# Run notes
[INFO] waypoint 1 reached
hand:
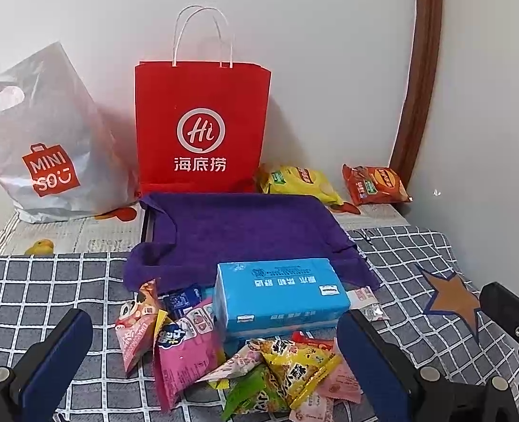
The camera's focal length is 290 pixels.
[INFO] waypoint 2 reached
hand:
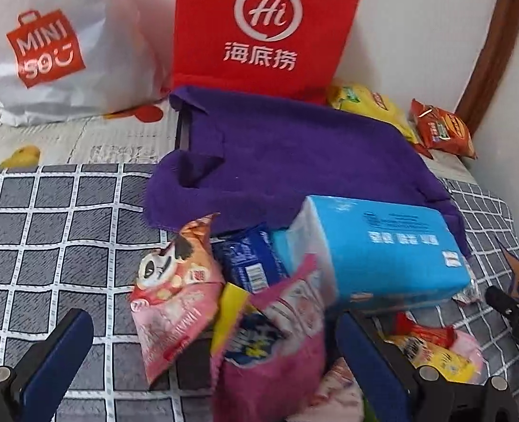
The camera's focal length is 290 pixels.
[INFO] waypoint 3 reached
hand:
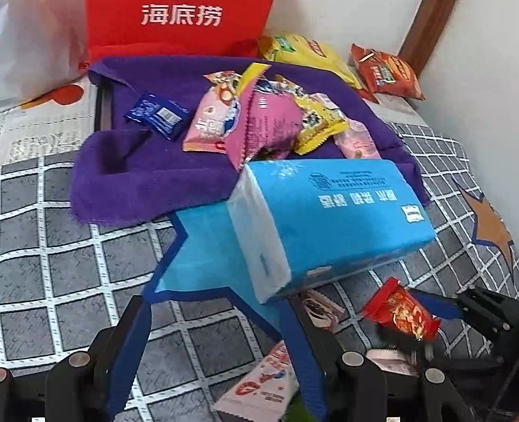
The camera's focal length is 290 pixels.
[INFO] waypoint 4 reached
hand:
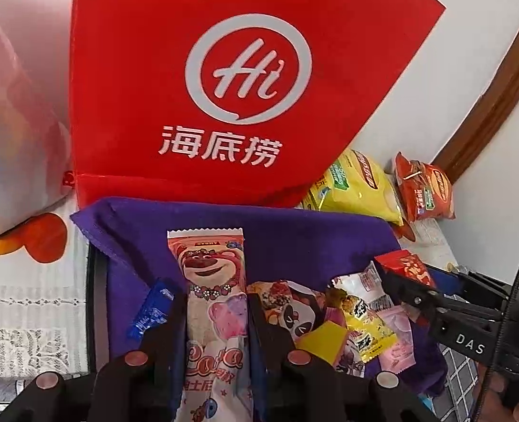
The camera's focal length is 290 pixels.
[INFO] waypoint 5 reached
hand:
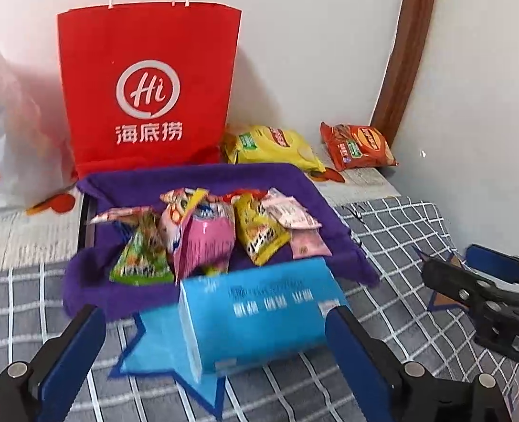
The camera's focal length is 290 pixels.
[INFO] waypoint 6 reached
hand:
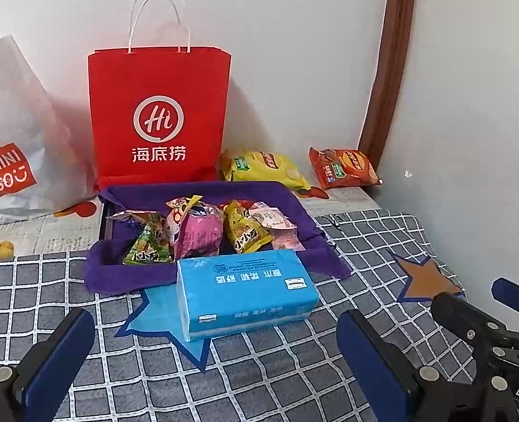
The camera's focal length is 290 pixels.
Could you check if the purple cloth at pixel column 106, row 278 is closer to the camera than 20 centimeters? no
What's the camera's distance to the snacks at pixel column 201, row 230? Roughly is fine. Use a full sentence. From the viewpoint of this photo, the snacks at pixel column 201, row 230 are 36 centimeters away.
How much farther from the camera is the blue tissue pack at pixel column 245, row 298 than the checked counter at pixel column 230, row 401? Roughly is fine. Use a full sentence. Taking the checked counter at pixel column 230, row 401 as the reference, the blue tissue pack at pixel column 245, row 298 is farther away by 5 centimeters.
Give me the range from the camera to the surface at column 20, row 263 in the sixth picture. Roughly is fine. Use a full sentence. The photo places the surface at column 20, row 263 in the sixth picture at a depth of 31 centimeters.
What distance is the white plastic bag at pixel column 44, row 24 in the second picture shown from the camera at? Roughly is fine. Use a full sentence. The camera is separated from the white plastic bag at pixel column 44, row 24 in the second picture shown by 21 centimeters.
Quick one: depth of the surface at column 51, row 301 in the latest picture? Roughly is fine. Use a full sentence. The range from the camera to the surface at column 51, row 301 in the latest picture is 29 centimeters.
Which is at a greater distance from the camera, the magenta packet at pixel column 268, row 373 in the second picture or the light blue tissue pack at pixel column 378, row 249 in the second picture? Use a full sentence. Depth comparison of the magenta packet at pixel column 268, row 373 in the second picture and the light blue tissue pack at pixel column 378, row 249 in the second picture: the farther is the light blue tissue pack.
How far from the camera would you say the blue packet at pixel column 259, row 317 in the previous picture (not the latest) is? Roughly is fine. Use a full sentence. The estimated depth of the blue packet at pixel column 259, row 317 in the previous picture (not the latest) from the camera is 24 centimeters.
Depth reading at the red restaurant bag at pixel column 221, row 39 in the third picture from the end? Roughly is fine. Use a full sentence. The photo places the red restaurant bag at pixel column 221, row 39 in the third picture from the end at a depth of 15 centimeters.
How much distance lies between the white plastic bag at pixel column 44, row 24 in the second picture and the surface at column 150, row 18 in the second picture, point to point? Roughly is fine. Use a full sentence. Measured point to point, the white plastic bag at pixel column 44, row 24 in the second picture and the surface at column 150, row 18 in the second picture are 20 centimeters apart.
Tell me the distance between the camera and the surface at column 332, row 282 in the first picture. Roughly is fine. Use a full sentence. The estimated depth of the surface at column 332, row 282 in the first picture from the camera is 36 centimeters.
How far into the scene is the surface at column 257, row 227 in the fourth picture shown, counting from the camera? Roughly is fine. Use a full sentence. Measured from the camera, the surface at column 257, row 227 in the fourth picture shown is 28 centimeters away.
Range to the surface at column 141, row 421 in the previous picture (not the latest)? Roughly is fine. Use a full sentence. The surface at column 141, row 421 in the previous picture (not the latest) has a depth from the camera of 19 centimeters.
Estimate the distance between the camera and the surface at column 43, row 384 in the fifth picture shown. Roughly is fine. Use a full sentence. The surface at column 43, row 384 in the fifth picture shown has a depth from the camera of 5 centimeters.
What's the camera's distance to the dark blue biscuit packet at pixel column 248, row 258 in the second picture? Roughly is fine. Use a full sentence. The depth of the dark blue biscuit packet at pixel column 248, row 258 in the second picture is 22 centimeters.
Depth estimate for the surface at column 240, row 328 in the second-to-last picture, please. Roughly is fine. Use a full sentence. The camera is separated from the surface at column 240, row 328 in the second-to-last picture by 23 centimeters.
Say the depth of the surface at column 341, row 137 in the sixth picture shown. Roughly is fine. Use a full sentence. The z-distance from the camera to the surface at column 341, row 137 in the sixth picture shown is 80 centimeters.
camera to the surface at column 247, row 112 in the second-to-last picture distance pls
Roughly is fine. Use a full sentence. The scene depth at the surface at column 247, row 112 in the second-to-last picture is 57 centimeters.
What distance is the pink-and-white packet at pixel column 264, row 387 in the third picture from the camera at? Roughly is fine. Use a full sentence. The pink-and-white packet at pixel column 264, row 387 in the third picture sits 13 centimeters from the camera.
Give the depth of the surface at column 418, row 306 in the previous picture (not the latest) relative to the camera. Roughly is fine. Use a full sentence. The z-distance from the camera to the surface at column 418, row 306 in the previous picture (not the latest) is 36 centimeters.
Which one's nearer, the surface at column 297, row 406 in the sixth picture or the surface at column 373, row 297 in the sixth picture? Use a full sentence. Between the surface at column 297, row 406 in the sixth picture and the surface at column 373, row 297 in the sixth picture, the one more in the foreground is the surface at column 297, row 406 in the sixth picture.
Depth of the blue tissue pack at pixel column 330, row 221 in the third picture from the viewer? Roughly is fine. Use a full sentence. The blue tissue pack at pixel column 330, row 221 in the third picture appears at a camera distance of 19 centimeters.
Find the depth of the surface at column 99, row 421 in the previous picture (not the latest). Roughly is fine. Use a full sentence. The estimated depth of the surface at column 99, row 421 in the previous picture (not the latest) from the camera is 18 centimeters.
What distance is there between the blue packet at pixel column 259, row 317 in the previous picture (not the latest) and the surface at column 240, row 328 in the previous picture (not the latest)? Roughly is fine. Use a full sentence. The distance from the blue packet at pixel column 259, row 317 in the previous picture (not the latest) to the surface at column 240, row 328 in the previous picture (not the latest) is 2 centimeters.
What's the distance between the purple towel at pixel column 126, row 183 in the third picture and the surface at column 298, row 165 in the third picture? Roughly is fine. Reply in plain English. Straight-line distance, the purple towel at pixel column 126, row 183 in the third picture to the surface at column 298, row 165 in the third picture: 12 centimeters.
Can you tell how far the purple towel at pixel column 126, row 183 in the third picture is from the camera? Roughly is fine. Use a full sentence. In camera coordinates, the purple towel at pixel column 126, row 183 in the third picture has a depth of 18 centimeters.
